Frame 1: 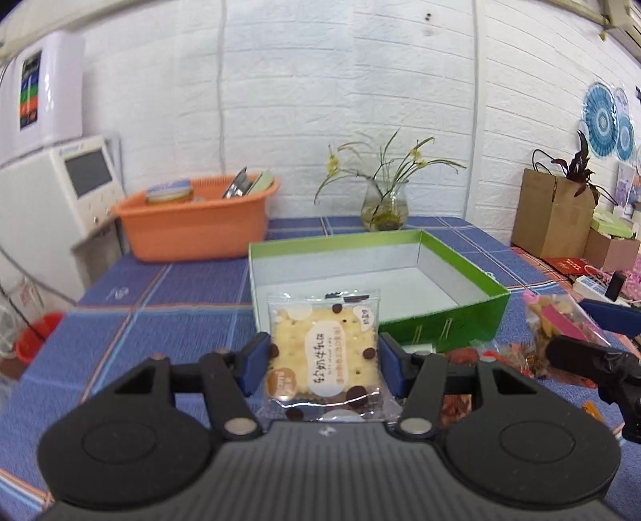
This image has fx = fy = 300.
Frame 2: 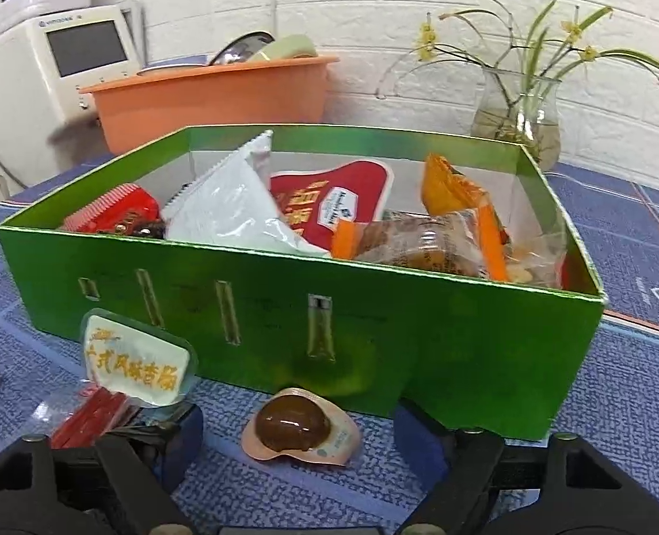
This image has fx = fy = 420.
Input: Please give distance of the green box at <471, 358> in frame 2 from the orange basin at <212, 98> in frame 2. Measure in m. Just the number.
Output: 0.397
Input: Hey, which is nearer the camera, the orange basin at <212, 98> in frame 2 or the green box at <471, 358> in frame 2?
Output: green box
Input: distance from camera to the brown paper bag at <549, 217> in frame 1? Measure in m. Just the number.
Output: 0.679
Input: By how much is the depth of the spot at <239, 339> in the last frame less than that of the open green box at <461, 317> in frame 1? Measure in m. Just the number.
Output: 0.125
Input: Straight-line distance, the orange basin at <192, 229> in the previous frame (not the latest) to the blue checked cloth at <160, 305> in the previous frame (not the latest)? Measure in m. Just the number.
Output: 0.146
